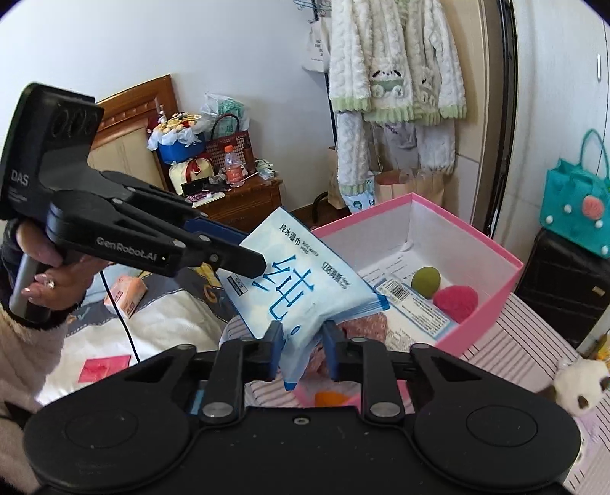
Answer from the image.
The real-world distance between the point at column 210, row 205 and the point at column 272, row 40 is approximately 88 centimeters.
The real-world distance between the point at column 231, row 155 and the point at column 136, row 63 is approximately 67 centimeters.
The real-world distance between the point at column 461, row 271 and the point at column 531, row 207 is approximately 81 centimeters.
Looking through the camera, the point at column 210, row 205 is about 105 centimeters away.
From the viewpoint of this photo, the point at column 136, row 63 is 86 centimeters away.
